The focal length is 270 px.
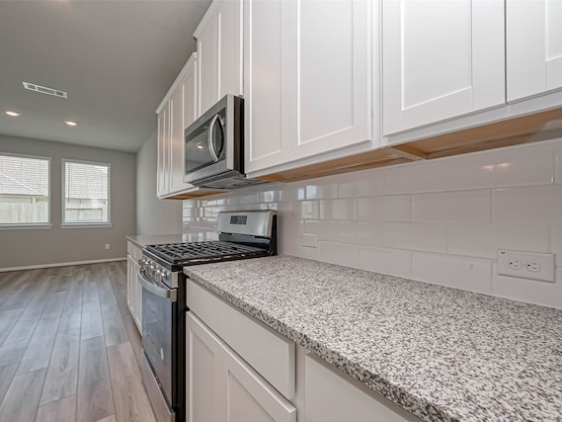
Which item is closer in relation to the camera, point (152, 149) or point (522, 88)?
point (522, 88)

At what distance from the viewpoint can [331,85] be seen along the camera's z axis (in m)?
0.91

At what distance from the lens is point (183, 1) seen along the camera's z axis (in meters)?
1.88

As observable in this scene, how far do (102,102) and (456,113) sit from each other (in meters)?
4.21

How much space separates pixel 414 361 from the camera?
0.46m

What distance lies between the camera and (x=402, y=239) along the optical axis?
40.9 inches

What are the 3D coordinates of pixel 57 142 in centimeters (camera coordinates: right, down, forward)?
(-457, -140, 566)

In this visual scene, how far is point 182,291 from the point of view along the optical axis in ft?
4.11

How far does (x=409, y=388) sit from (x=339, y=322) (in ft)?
0.79

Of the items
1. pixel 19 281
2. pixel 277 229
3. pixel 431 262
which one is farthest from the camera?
pixel 19 281

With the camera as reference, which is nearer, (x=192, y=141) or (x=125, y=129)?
(x=192, y=141)

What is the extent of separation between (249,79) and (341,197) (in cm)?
75

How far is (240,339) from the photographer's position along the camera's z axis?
83 cm

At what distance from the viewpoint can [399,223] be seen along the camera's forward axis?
1046 mm

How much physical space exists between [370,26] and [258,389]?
108cm

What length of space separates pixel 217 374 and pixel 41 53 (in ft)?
10.5

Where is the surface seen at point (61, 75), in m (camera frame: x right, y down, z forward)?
(-2.30, -1.42, 2.90)

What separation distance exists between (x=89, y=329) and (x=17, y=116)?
3581 millimetres

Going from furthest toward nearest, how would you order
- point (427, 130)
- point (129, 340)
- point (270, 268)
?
point (129, 340), point (270, 268), point (427, 130)

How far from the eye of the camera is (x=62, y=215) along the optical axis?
19.0ft

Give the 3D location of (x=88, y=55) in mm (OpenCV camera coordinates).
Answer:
(-1770, -1427, 2534)

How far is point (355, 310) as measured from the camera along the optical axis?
70cm

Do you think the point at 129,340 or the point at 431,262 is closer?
the point at 431,262
